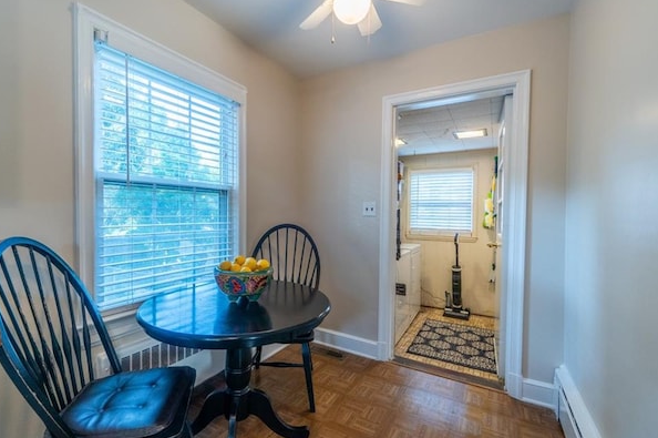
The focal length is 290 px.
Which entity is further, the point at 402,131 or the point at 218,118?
the point at 402,131

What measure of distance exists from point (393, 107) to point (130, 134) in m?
1.78

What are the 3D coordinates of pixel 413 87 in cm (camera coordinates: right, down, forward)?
(63, -99, 220)

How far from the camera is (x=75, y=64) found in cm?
122

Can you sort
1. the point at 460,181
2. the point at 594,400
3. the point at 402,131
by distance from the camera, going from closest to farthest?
the point at 594,400
the point at 402,131
the point at 460,181

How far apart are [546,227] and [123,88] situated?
2.47 m

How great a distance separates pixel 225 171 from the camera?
1977 millimetres

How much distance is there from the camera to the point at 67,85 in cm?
121

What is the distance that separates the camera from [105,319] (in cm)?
137

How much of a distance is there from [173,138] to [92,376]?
1.20 m

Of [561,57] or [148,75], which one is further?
[561,57]

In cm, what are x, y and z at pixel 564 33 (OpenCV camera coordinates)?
(140, -110, 177)

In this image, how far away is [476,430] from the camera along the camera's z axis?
163cm

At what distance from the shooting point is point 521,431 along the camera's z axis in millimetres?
1628

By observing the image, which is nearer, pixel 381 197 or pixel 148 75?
pixel 148 75

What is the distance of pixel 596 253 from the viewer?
130 cm

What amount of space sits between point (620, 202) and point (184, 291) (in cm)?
198

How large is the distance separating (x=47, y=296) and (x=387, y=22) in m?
2.28

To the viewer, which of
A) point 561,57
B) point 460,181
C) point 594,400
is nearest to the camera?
point 594,400

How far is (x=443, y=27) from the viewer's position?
190 centimetres

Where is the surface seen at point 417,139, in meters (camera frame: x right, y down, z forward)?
(1.09, -0.99, 3.66)

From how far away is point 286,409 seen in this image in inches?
68.0

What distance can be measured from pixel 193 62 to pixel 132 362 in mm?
1685
